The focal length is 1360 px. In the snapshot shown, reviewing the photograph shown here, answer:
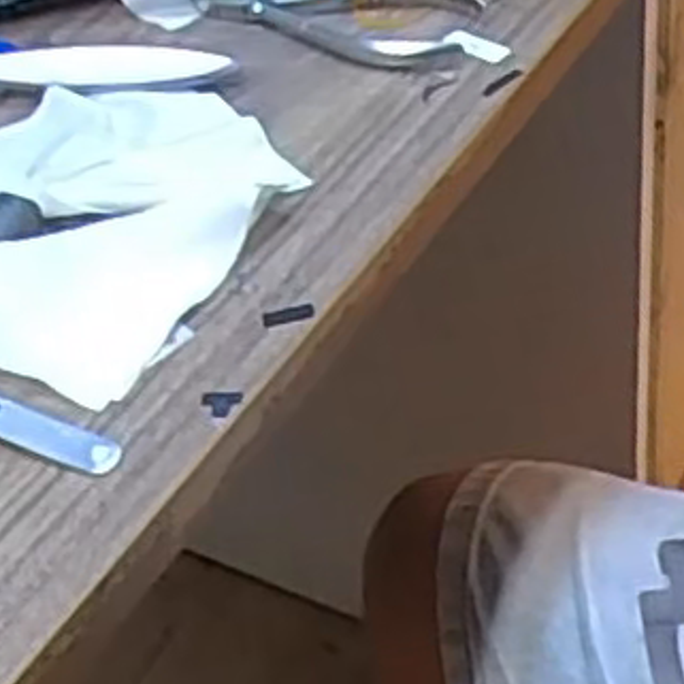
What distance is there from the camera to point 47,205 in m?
0.38

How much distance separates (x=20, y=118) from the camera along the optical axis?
44.4 centimetres

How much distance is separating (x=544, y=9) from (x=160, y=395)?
202 mm

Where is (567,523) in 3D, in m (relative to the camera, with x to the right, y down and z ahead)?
(0.085, 0.068, 0.519)

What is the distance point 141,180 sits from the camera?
1.269 ft

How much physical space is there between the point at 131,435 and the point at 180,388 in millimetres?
18

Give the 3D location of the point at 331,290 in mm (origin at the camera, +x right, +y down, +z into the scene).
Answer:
(-3, -13, 354)

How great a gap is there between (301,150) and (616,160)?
0.57 m

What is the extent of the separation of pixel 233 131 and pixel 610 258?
2.164 ft

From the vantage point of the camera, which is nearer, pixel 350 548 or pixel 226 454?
pixel 226 454

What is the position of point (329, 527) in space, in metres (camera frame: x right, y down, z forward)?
(-0.010, 0.152, 1.147)

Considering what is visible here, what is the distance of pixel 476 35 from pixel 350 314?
13.0 centimetres

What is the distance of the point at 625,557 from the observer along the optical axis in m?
0.50

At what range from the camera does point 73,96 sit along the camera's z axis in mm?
428

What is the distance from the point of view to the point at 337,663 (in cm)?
117.0

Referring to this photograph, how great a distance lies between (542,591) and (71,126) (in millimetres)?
240

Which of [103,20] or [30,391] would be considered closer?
[30,391]

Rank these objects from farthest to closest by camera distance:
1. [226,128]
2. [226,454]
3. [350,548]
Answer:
[350,548], [226,128], [226,454]

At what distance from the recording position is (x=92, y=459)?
0.32 meters

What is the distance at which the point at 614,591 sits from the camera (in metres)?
0.49

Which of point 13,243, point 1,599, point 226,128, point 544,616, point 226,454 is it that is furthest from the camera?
point 544,616

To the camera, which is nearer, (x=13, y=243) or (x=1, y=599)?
(x=1, y=599)

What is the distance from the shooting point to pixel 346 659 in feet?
3.85
